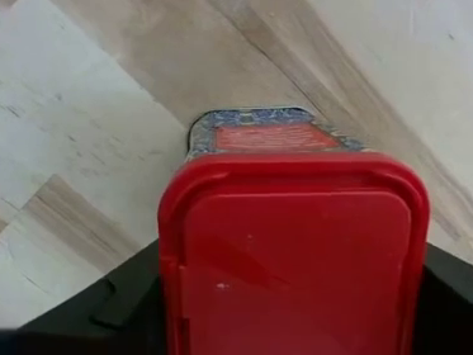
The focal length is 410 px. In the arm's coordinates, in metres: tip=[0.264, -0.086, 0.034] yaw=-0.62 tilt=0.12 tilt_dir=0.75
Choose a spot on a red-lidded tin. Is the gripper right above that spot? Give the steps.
Red-lidded tin: pixel (296, 211)
Going straight down, the gripper lands at: (287, 244)
Offset right in the picture ≈ -0.003 m
Offset up in the picture ≈ 0.021 m
Picture right, in the arm's axes = (cos(yaw), sin(yaw)) = (cos(-0.62), sin(-0.62)) = (0.814, -0.581)
Picture up, in the arm's axes = (-sin(yaw), cos(yaw)) = (0.581, 0.814)
Move = offset right * picture right + offset up * picture up = -0.003 * (0.814, -0.581) + 0.021 * (0.581, 0.814) = (0.010, 0.019) m
New position = tip + move = (0.264, -0.086) + (0.010, 0.019) = (0.274, -0.067) m
Length of the move = sqrt(0.010^2 + 0.019^2) = 0.021 m
Lined up (within 0.02 m)? 0.021 >= 0.02, so no
